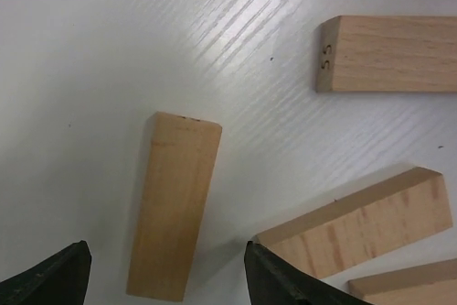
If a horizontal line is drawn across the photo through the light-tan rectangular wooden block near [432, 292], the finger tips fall above it.
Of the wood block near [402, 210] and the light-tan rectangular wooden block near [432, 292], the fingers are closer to the wood block.
